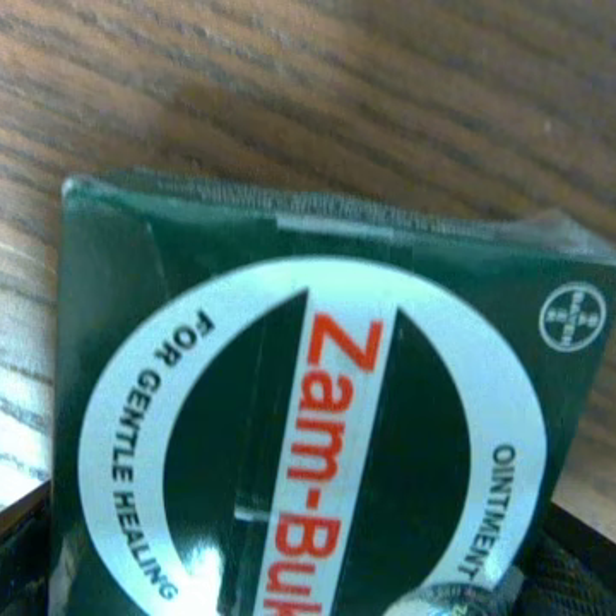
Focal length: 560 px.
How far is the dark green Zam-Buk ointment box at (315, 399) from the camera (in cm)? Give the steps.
Physical span ≈ 6.0 cm
Endpoints: (56, 391), (583, 408)
Apparent span = sqrt((583 - 56)^2 + (408 - 391)^2) = 527 px
Distance from the camera = focal length * physical span / apparent span = 560 * 6.0 / 527 = 6.4 cm
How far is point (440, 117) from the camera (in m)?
0.081
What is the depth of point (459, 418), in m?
0.063
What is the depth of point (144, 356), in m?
0.060
